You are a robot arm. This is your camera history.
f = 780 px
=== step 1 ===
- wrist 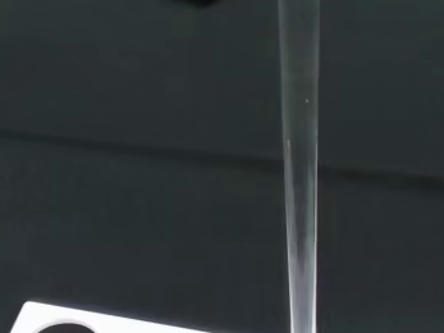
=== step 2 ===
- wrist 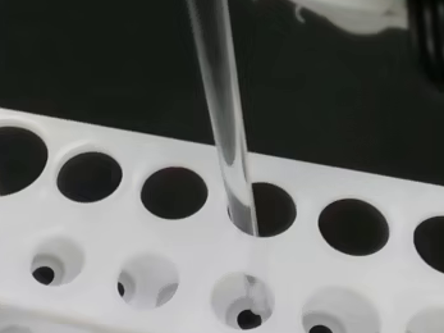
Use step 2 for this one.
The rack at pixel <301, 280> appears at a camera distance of 0.235 m.
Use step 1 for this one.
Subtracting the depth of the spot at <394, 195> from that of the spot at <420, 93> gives 0.082 m.
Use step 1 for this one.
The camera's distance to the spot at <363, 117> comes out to 0.557 m.
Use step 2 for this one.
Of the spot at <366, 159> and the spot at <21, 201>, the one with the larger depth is the spot at <366, 159>.
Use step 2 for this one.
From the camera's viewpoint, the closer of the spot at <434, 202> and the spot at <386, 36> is the spot at <434, 202>.
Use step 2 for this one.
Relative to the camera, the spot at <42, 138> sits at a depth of 0.265 m.
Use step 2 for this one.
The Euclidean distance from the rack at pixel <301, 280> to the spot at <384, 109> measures 0.176 m.
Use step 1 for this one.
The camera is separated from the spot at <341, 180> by 0.507 m.
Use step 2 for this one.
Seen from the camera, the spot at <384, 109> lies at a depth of 0.390 m.
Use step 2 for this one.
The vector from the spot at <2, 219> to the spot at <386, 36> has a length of 0.250 m.
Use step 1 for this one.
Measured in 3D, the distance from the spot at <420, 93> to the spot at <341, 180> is 0.117 m.
